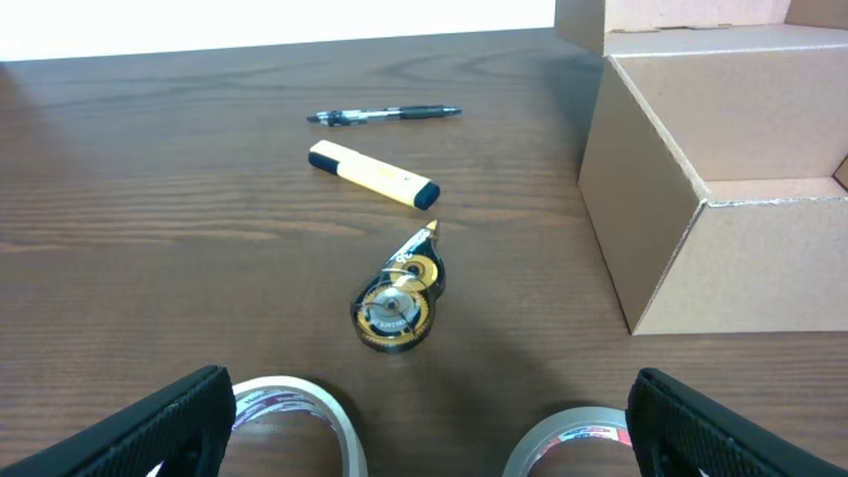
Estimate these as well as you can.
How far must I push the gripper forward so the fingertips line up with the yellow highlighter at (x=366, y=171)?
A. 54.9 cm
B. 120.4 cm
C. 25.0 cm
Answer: C
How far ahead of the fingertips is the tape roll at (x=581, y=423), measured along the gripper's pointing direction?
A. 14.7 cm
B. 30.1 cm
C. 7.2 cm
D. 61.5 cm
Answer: C
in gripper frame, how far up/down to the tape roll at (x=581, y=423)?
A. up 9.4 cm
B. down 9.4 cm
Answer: B
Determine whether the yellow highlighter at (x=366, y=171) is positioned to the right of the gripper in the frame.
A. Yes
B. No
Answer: B
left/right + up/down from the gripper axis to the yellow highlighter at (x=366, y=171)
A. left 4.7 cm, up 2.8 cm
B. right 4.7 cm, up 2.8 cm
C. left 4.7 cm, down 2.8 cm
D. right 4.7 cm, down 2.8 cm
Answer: C
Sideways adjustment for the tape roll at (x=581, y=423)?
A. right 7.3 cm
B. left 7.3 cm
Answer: A
